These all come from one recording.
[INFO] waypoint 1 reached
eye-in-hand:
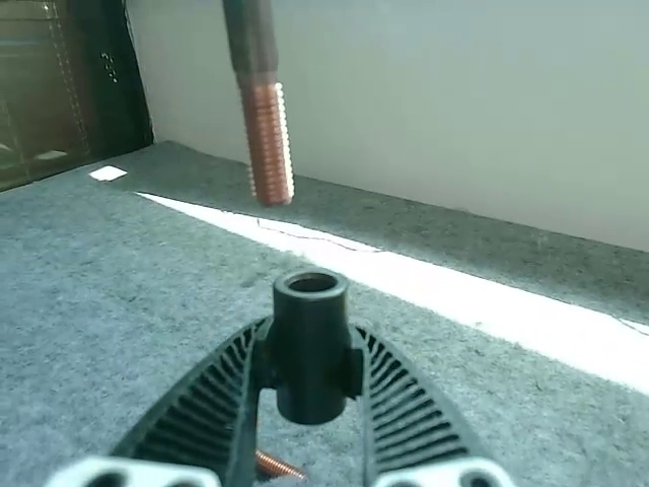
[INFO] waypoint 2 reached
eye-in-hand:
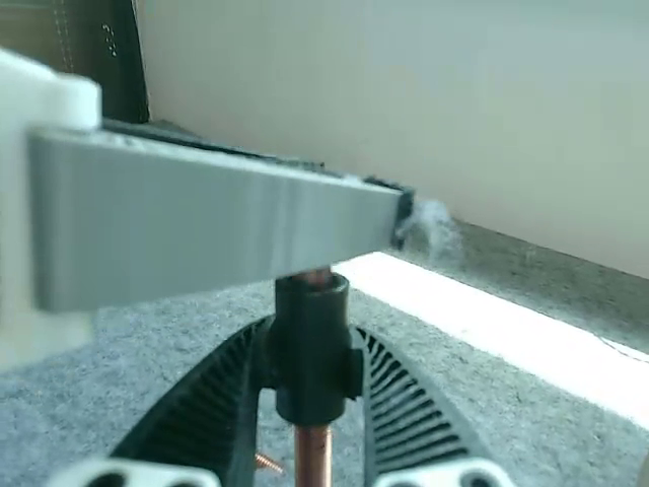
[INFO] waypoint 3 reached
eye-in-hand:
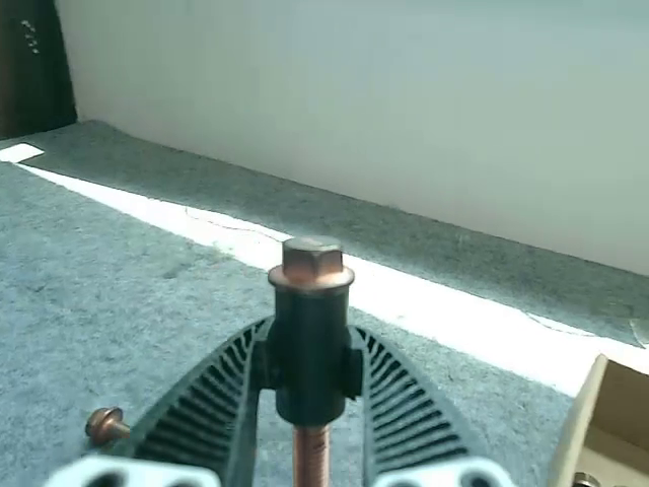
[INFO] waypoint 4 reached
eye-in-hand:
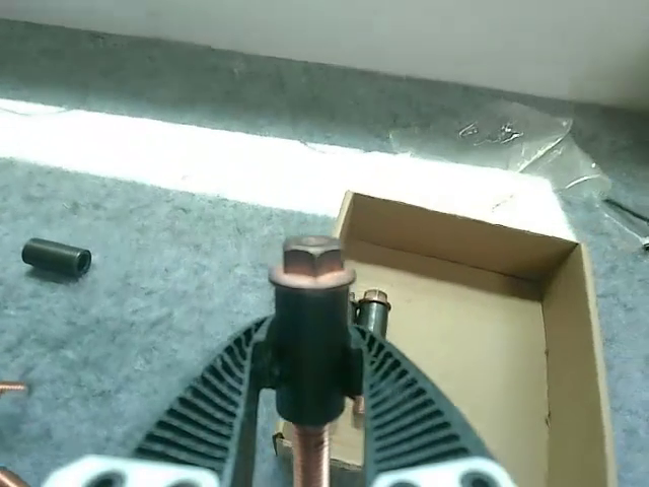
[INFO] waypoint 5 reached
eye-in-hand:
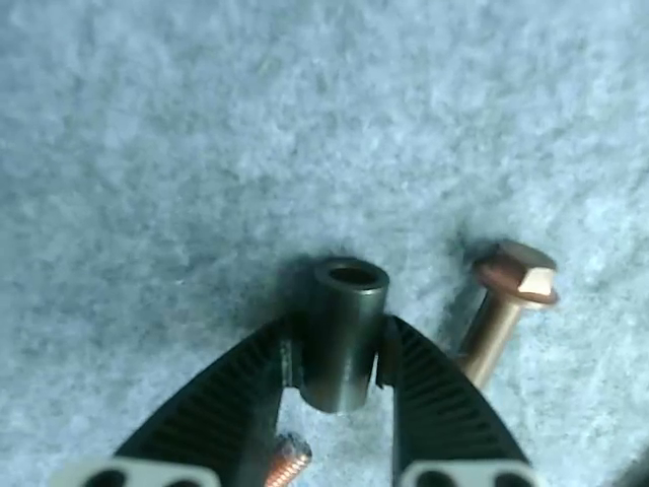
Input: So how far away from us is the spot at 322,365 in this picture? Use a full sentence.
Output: The depth of the spot at 322,365 is 107mm.
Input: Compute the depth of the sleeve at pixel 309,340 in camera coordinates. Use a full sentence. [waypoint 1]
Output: Along the camera's viewing axis, the sleeve at pixel 309,340 is 110mm out.
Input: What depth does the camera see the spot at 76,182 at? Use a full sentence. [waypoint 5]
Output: The camera's distance to the spot at 76,182 comes out to 99mm.
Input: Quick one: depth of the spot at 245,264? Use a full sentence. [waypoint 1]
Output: The spot at 245,264 lies at roughly 422mm from the camera.
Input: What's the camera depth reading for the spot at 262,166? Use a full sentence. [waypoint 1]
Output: Measured from the camera, the spot at 262,166 is 100mm away.
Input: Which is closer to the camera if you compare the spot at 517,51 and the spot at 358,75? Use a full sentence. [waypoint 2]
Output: Between the spot at 517,51 and the spot at 358,75, the one more in the foreground is the spot at 517,51.
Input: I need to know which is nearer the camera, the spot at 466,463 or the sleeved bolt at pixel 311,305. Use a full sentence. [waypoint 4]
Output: Between the sleeved bolt at pixel 311,305 and the spot at 466,463, the nearer to the camera turns out to be the spot at 466,463.
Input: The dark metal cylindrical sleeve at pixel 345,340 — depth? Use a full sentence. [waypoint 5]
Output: From the lens, the dark metal cylindrical sleeve at pixel 345,340 is about 103mm away.
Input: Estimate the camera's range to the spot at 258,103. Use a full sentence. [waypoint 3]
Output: The depth at the spot at 258,103 is 553mm.
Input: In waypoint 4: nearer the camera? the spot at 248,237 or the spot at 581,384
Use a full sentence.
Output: Out of the spot at 248,237 and the spot at 581,384, closest to the camera is the spot at 581,384.
